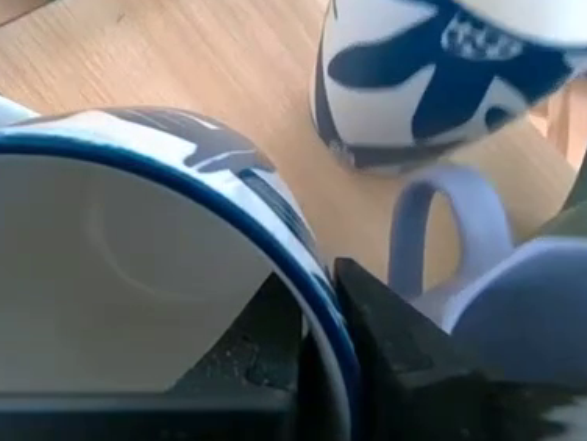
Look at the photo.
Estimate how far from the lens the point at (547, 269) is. 5.2 in
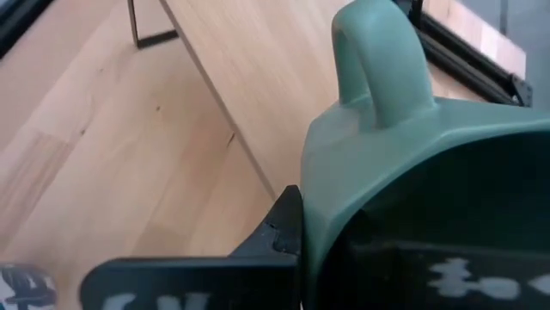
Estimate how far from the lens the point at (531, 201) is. 4.1 in
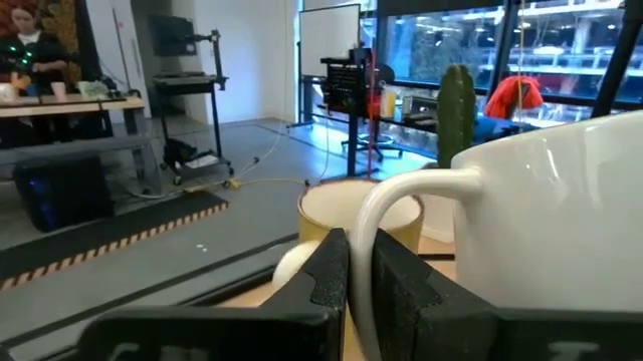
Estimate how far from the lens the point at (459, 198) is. 4.1 in
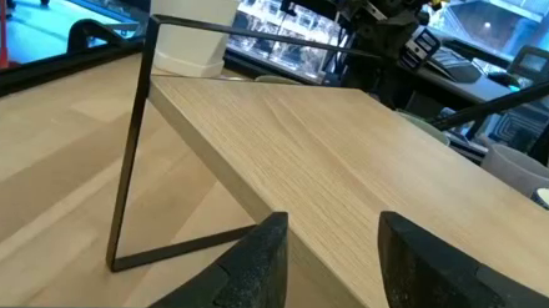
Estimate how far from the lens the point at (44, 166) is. 14.6 in
